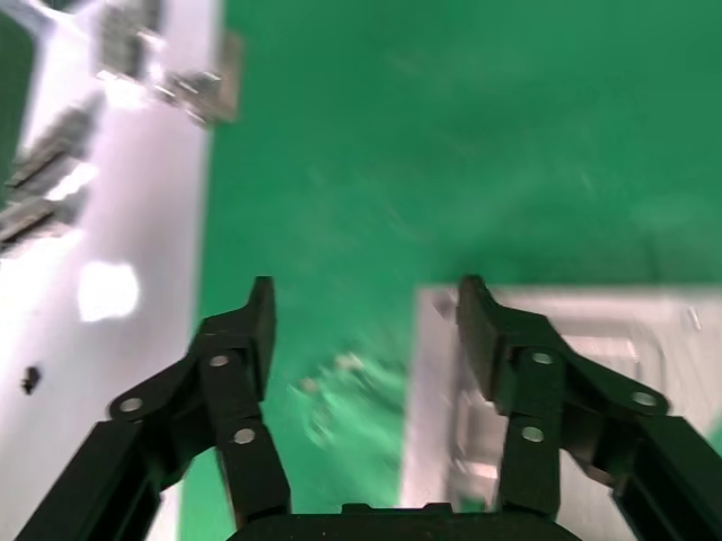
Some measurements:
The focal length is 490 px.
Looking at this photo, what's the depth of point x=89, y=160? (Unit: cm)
That's 60.8 cm.
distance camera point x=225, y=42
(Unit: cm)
Roughly 36.6 cm.
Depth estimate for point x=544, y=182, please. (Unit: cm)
23.9 cm, roughly.
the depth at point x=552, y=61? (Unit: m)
Its depth is about 0.256 m.
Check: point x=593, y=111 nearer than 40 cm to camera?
Yes
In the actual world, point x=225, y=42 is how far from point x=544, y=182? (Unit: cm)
Roughly 26.3 cm in a straight line.
